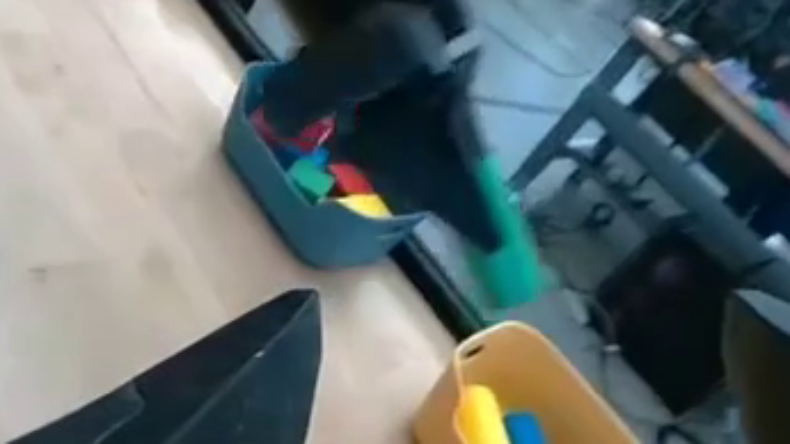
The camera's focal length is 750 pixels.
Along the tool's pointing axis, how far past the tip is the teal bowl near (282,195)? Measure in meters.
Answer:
0.351m
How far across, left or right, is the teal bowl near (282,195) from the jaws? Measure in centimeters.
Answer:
Left: 12.2cm
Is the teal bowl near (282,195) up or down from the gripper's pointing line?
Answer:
Down
